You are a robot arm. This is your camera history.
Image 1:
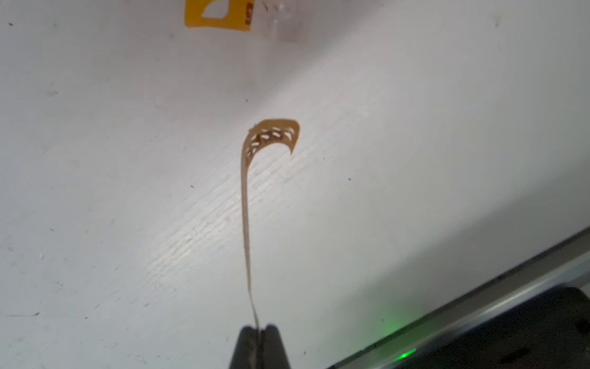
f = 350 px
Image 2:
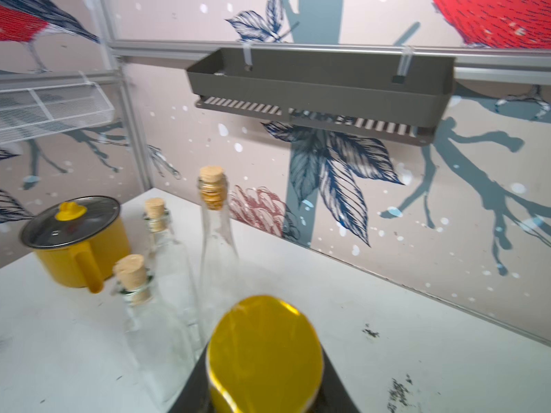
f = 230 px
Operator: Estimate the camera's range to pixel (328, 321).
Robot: 46.3 cm
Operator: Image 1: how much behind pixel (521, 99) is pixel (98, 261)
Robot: 2.4 cm
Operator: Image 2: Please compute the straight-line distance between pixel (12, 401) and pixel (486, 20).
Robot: 85.6 cm
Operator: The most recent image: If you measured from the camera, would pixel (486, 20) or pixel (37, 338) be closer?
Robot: pixel (486, 20)
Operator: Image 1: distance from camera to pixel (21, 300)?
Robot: 18.6 cm
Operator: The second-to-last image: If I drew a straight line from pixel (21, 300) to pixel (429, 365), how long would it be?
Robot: 22.5 cm
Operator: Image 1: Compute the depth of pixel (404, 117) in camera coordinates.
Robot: 15.3 cm
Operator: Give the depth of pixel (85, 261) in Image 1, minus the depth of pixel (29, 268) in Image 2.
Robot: -33.4 cm
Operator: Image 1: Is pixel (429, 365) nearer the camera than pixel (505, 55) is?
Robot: nope
